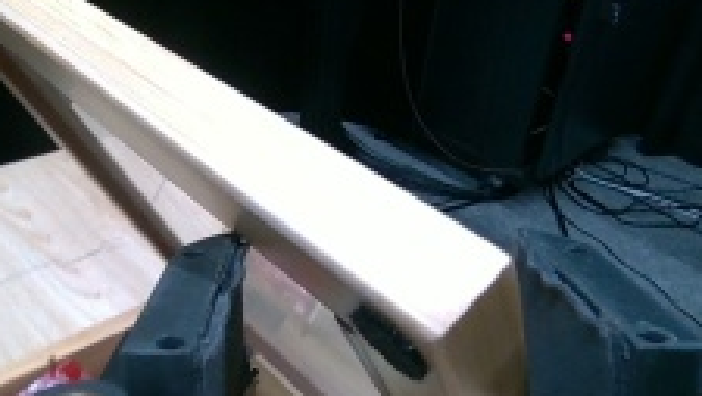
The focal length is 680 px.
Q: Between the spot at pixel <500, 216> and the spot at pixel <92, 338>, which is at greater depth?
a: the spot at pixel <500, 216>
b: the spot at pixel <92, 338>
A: a
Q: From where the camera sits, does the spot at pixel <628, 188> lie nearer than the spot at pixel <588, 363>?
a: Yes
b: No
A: b
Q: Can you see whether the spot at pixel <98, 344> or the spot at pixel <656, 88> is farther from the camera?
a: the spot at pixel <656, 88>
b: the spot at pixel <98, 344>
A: a
